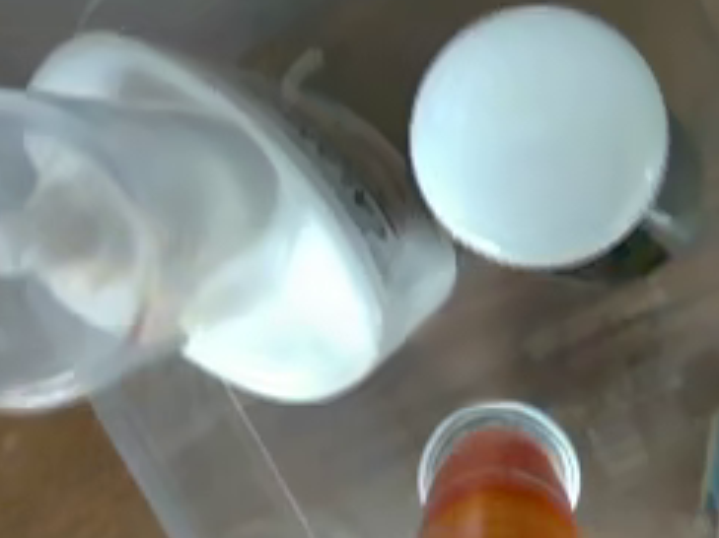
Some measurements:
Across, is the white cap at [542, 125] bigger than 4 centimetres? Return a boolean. False
